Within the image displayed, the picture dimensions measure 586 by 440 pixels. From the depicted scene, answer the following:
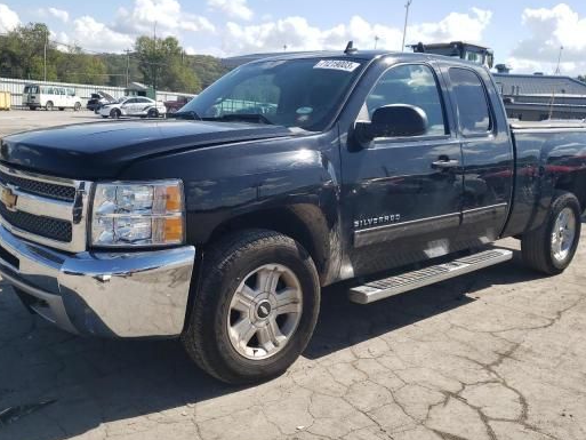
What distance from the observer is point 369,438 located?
2938 millimetres

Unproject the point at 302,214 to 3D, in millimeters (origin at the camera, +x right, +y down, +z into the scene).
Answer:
(53, -34, 3456)

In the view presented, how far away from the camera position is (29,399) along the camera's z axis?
3.12 m

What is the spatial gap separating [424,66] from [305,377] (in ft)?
8.23

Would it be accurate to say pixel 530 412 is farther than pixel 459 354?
No

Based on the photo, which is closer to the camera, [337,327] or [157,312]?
[157,312]

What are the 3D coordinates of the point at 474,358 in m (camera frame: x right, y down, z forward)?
(1.21, 0.92, 3.96)

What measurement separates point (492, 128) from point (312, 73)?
1768mm

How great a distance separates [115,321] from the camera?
2.84m

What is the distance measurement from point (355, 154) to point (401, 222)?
2.17 feet

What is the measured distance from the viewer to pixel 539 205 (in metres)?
5.55

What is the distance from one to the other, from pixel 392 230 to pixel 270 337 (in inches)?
46.5

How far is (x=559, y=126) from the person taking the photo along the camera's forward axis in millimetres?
5821

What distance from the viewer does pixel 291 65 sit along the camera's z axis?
4372 millimetres

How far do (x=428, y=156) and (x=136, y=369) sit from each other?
96.7 inches

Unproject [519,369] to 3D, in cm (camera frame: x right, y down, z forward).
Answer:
(145, 96, 383)

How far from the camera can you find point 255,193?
3.18 metres

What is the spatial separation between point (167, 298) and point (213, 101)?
6.78 feet

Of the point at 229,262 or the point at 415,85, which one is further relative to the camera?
the point at 415,85

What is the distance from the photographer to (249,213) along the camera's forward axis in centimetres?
326

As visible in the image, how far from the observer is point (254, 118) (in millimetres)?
3950
